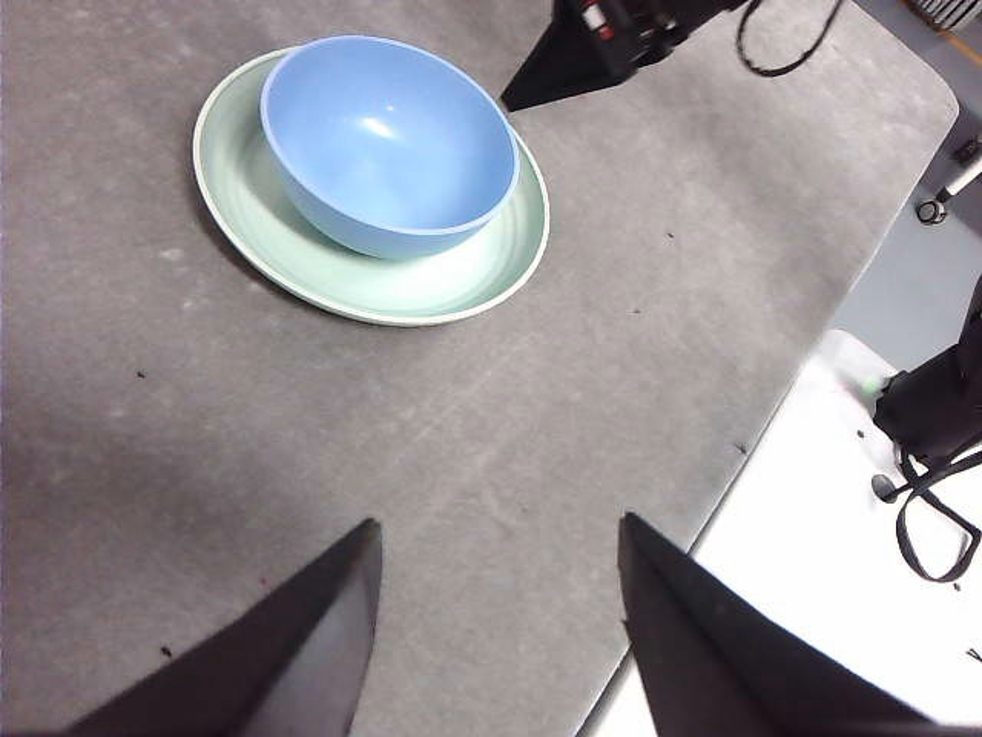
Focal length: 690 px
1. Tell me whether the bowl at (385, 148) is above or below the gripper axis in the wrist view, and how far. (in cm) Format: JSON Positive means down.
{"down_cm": -4.9}
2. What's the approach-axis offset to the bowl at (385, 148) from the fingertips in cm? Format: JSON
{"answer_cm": 33.9}
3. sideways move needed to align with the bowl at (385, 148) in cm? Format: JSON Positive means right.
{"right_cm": -7.2}
